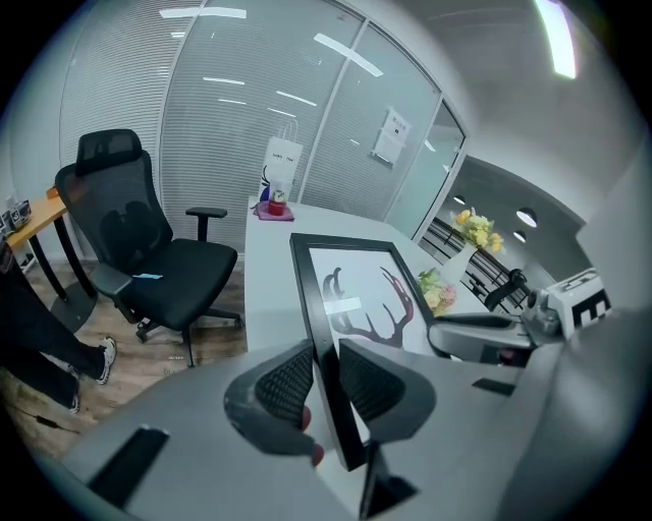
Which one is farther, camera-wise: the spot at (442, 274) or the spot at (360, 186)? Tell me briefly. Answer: That's the spot at (360, 186).
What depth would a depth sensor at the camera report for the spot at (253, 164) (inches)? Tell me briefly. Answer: Depth: 36.7 inches.
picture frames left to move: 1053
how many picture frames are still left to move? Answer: there are 1053 picture frames left to move.
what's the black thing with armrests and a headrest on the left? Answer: an office chair
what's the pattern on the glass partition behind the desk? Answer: thin horizontal stripes
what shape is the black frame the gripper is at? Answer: rectangular
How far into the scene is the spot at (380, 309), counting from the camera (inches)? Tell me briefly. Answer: I'd estimate 5.6 inches.
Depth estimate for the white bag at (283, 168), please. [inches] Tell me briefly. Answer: The camera is 21.5 inches from the white bag at (283, 168).
